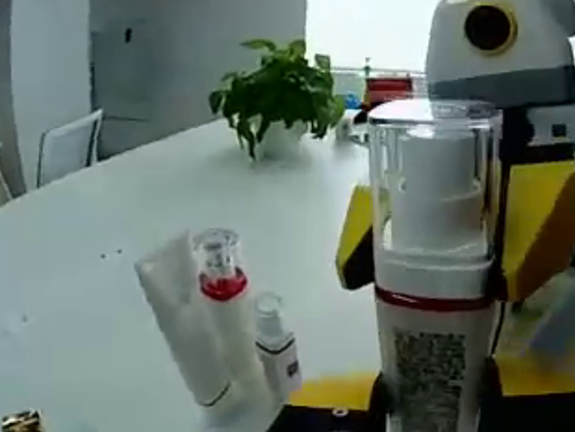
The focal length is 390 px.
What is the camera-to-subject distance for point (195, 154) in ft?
4.077

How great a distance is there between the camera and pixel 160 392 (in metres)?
0.387

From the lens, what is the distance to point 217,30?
2728 millimetres

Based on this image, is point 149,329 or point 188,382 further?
point 149,329

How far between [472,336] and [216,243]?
0.275 meters

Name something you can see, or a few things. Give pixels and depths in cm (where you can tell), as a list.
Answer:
- gold packet (21, 431)
- small white bottle (275, 347): 32.3 cm
- white table (56, 258)
- white tube (182, 323): 29.7 cm
- spray bottle (431, 295): 7.6 cm
- red-capped bottle (219, 295): 33.5 cm

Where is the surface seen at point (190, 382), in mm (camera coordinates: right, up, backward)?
(-96, -146, -323)

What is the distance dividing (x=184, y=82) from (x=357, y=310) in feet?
9.639

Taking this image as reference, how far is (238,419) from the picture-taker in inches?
13.82

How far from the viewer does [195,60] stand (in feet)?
9.494

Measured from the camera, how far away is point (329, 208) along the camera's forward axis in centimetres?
79.5

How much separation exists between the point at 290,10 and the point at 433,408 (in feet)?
9.071

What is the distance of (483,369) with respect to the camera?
0.283 feet

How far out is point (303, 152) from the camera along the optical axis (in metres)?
1.182

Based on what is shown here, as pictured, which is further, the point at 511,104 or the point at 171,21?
the point at 171,21

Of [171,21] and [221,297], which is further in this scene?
[171,21]

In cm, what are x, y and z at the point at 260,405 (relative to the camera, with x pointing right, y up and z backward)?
(-3.9, -18.9, -36.8)

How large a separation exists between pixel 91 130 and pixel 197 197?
808 mm
